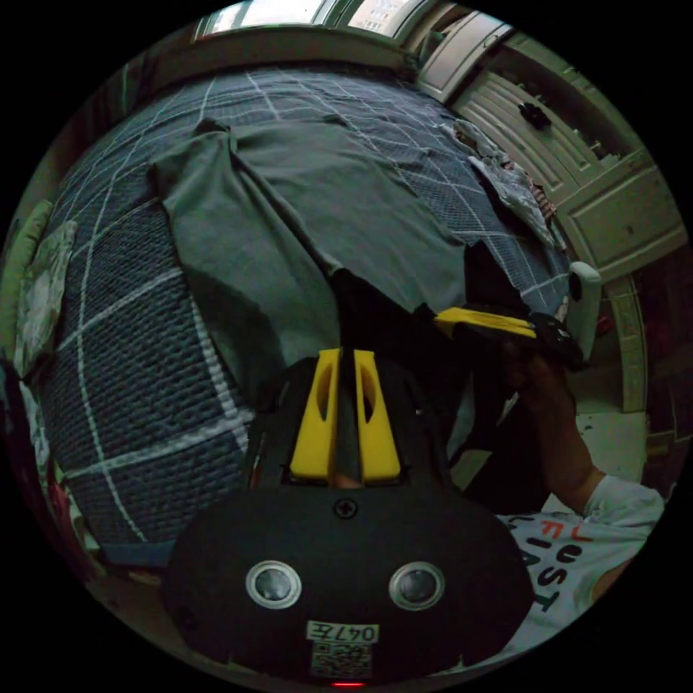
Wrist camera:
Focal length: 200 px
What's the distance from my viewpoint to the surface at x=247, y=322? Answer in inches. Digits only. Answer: 7.6
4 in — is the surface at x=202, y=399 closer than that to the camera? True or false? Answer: False.
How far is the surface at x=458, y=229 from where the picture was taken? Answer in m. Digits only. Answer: 0.375
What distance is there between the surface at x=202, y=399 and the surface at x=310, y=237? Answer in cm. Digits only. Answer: 22.6
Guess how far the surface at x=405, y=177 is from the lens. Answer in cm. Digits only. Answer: 35.0
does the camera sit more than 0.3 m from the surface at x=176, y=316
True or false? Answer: False.
